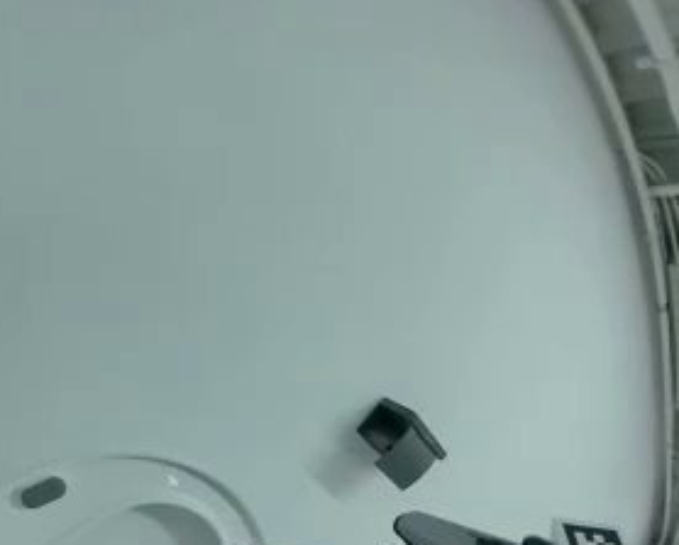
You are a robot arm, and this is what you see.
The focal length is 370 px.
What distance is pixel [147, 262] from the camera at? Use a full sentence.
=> Pixel [147, 262] appears at a camera distance of 560 millimeters.
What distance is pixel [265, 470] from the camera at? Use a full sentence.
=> Pixel [265, 470] appears at a camera distance of 659 millimeters.
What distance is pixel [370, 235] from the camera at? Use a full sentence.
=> Pixel [370, 235] appears at a camera distance of 792 millimeters.
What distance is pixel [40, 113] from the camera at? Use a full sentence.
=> Pixel [40, 113] appears at a camera distance of 474 millimeters.
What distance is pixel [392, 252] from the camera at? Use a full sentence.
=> Pixel [392, 252] appears at a camera distance of 822 millimeters.
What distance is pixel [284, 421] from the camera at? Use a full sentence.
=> Pixel [284, 421] appears at a camera distance of 684 millimeters.
